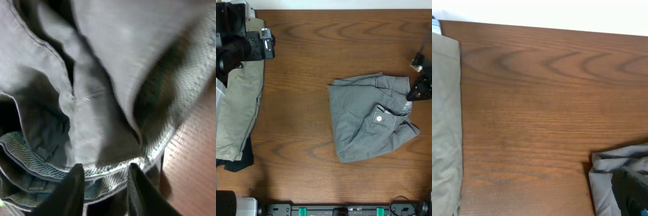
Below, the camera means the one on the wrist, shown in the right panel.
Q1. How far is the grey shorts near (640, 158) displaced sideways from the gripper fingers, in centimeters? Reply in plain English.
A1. Centering the tool tip on the grey shorts near (640, 158) calls for a sideways translation of 24.8 cm right.

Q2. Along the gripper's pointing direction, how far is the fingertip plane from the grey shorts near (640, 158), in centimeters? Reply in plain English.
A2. The gripper's remaining advance to be level with the grey shorts near (640, 158) is 24.9 cm.

